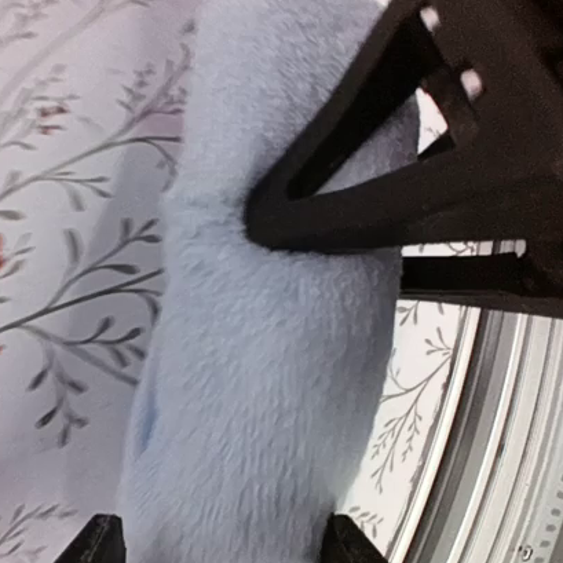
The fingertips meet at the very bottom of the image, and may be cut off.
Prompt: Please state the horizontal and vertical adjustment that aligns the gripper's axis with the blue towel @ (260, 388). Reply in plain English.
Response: The sideways and vertical offset from the gripper's axis to the blue towel @ (260, 388) is 0.8 cm right and 3.1 cm up.

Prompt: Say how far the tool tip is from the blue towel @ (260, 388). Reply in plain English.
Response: The gap from the gripper tips to the blue towel is around 3.5 cm.

